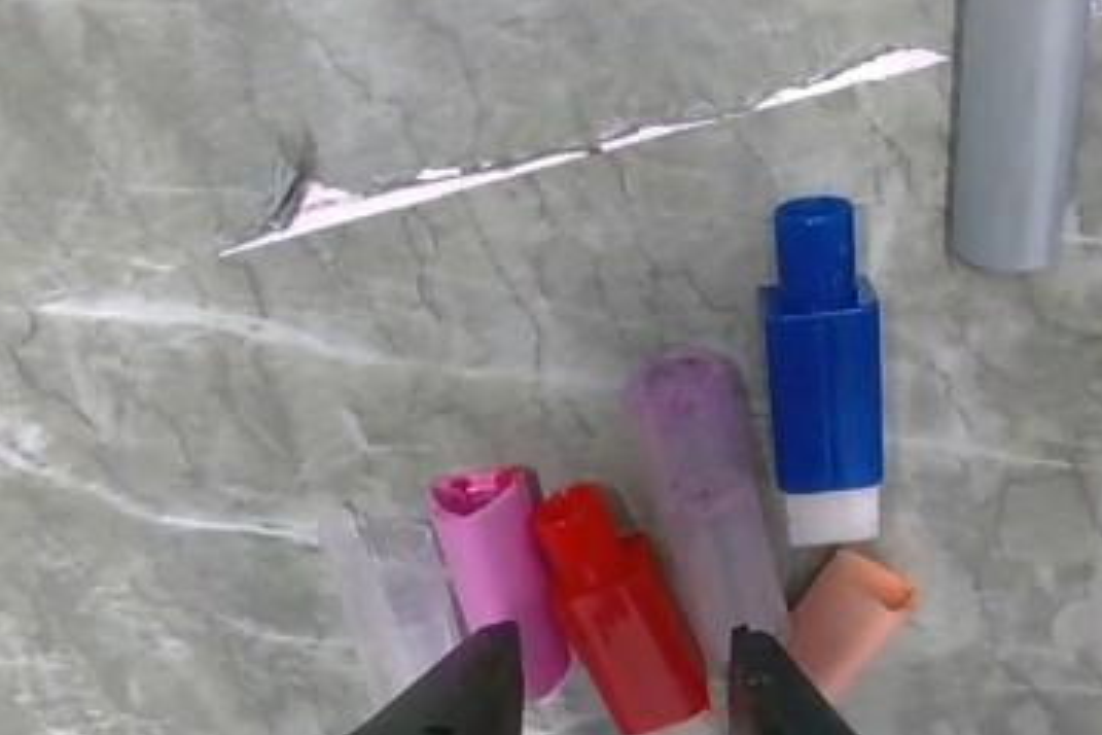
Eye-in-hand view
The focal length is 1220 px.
From this photo, how wide is the red cap?
A: 2.7cm
B: 1.4cm
B
The red cap, length end to end?
A: 3.4cm
B: 2.4cm
A
